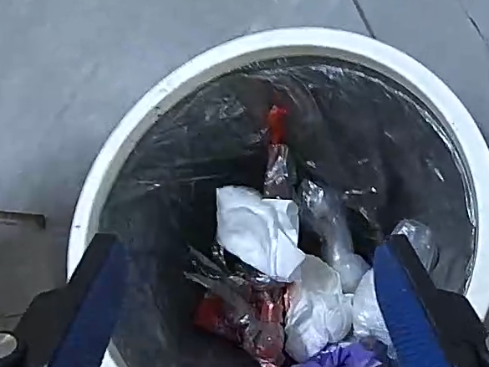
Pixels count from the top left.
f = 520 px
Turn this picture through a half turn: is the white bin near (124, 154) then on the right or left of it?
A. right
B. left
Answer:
A
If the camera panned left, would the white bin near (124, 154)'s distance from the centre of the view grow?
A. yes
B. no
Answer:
B
